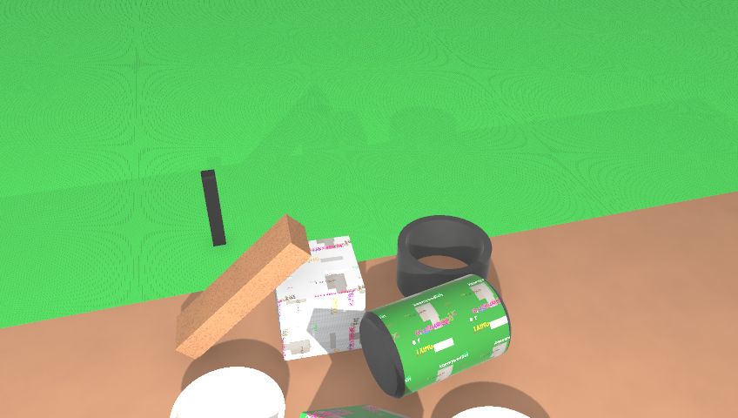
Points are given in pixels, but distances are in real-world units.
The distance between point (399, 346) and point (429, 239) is 19.5 cm.
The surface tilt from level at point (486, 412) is 83 deg.
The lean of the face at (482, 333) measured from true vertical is 30 deg.
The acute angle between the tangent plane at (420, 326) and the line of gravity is 68 deg.
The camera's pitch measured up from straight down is 54 deg.
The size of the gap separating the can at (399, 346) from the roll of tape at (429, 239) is 0.7 cm.
